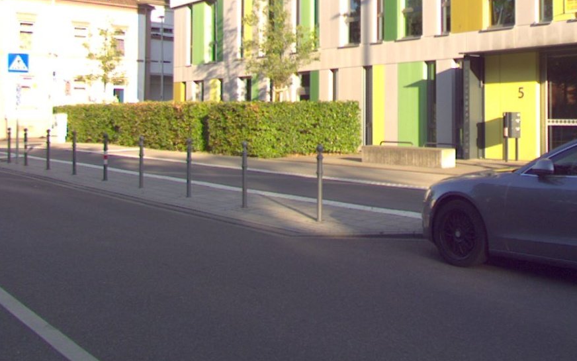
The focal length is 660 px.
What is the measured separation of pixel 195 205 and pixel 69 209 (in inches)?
81.3

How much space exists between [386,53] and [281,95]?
389 cm

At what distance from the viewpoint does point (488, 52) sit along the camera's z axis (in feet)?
59.7

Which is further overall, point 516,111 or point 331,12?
point 331,12

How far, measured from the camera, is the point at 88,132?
32.2 metres

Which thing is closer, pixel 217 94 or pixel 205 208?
pixel 205 208

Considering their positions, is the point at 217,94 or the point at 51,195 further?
the point at 217,94

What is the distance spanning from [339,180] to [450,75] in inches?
250

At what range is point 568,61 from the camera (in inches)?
642

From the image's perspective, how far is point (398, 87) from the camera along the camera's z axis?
841 inches

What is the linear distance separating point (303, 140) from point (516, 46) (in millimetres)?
8865

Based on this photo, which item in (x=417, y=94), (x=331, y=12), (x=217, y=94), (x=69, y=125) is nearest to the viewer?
(x=417, y=94)

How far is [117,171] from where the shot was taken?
788 inches

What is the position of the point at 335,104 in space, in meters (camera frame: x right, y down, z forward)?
(1.78, -2.76, 24.66)

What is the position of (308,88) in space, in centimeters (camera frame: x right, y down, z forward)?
(79, -341, 2527)

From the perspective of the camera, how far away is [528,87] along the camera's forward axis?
56.5 feet

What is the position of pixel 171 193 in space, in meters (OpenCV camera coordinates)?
(-2.34, 0.24, 14.16)

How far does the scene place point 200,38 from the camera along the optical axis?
106 feet

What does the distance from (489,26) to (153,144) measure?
1407cm

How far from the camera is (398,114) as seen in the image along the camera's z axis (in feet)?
70.2

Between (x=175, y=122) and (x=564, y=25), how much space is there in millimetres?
15827

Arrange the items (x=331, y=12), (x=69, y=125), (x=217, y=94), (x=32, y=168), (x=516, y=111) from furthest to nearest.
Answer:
(x=69, y=125), (x=217, y=94), (x=331, y=12), (x=32, y=168), (x=516, y=111)

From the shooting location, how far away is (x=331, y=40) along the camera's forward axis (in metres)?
24.1
